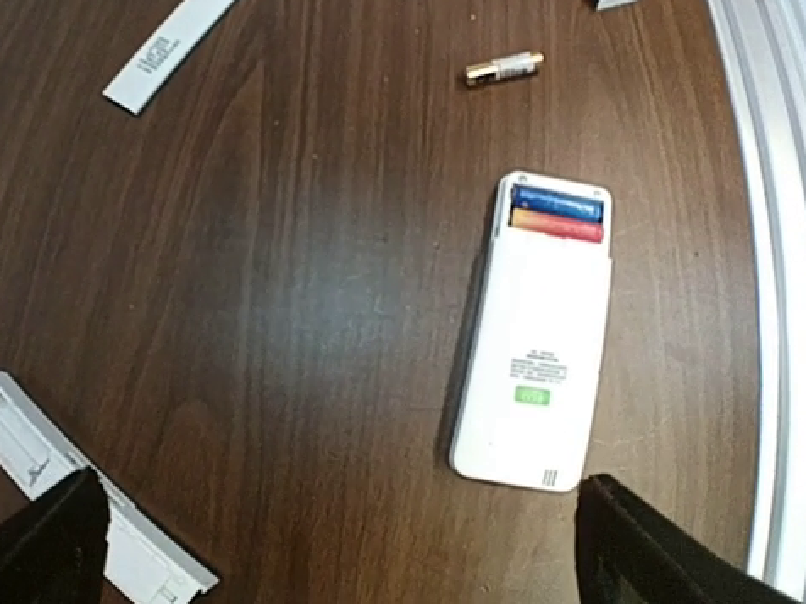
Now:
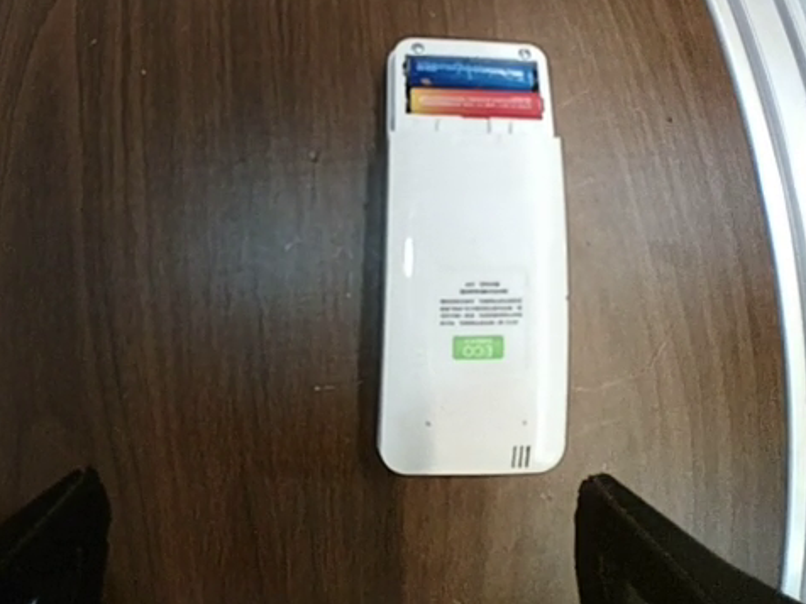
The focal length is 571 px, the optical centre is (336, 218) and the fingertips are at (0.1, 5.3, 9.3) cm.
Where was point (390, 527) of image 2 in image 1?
[446, 520]
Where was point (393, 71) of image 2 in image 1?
[502, 194]
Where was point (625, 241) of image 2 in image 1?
[648, 339]
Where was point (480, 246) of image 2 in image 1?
[544, 326]
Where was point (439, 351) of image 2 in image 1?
[505, 394]
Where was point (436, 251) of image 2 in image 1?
[513, 325]
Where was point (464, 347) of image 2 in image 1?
[523, 394]
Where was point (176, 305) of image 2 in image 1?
[319, 334]
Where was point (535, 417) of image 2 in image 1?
[564, 451]
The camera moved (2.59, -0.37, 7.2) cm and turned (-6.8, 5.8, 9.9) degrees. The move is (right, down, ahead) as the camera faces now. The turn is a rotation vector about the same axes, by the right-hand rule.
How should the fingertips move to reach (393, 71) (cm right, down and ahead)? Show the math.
In image 1: (502, 194)
Lens distortion: too large to triangulate
Depth ≈ 18.0 cm
Right of the camera = (x - centre x) · depth / focal length = (393 - 336) · 18.0 / 571 = 1.8 cm
Down from the camera = (y - centre y) · depth / focal length = (71 - 218) · 18.0 / 571 = -4.6 cm
From the fingertips = (right, down, depth) - fingertips = (1.8, -4.6, 18.0) - (0.1, 5.3, 9.3) = (1.7, -9.9, 8.7) cm
Between the fingers? no
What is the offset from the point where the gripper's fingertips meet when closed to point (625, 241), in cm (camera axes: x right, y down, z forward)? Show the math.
In image 1: (648, 339)
Lens distortion: too large to triangulate
Depth ≈ 17.6 cm
Right of the camera ≈ 9.8 cm
Down from the camera ≈ 0.8 cm
From the fingertips = (right, down, depth) - fingertips = (9.8, 0.8, 17.6) - (0.1, 5.3, 9.3) = (9.7, -4.5, 8.3) cm
Between the fingers? no
